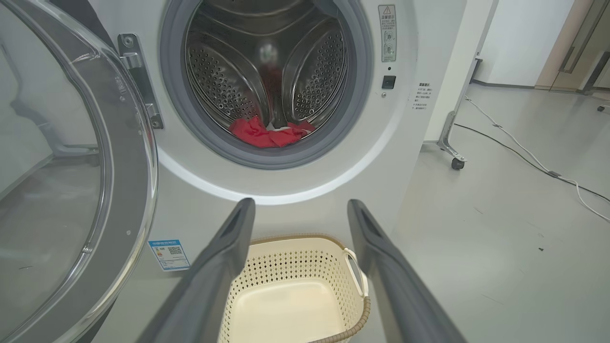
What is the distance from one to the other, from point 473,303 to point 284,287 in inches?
17.28

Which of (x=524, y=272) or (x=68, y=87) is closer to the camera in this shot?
(x=68, y=87)

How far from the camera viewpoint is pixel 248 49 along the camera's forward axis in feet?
2.092

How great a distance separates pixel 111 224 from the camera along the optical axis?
0.838 feet

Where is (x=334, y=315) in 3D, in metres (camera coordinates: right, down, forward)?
(0.061, 0.306, 0.479)

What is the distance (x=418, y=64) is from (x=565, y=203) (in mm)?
1035

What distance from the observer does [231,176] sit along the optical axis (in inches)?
17.60

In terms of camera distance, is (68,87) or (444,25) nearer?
(68,87)

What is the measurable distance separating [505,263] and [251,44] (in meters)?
0.929

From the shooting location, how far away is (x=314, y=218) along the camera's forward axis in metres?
0.511

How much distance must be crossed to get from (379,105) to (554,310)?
649 millimetres

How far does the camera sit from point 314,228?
52.8 cm

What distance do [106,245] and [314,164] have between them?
1.073ft

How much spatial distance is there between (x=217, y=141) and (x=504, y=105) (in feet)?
8.592

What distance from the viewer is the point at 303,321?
477mm

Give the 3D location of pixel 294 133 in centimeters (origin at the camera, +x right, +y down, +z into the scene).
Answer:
(-2.2, -6.9, 49.0)

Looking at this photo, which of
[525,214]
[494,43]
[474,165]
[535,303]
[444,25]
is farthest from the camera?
[494,43]

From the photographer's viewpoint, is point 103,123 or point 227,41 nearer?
point 103,123

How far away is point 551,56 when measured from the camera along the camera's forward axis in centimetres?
246.3

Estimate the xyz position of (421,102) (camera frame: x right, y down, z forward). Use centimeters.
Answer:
(19.9, -11.0, 39.8)

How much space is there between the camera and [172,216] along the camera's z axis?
0.453m

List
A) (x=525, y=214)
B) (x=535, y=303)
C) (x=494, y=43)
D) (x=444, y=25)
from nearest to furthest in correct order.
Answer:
(x=444, y=25), (x=535, y=303), (x=525, y=214), (x=494, y=43)

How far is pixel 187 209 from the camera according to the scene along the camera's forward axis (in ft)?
1.473
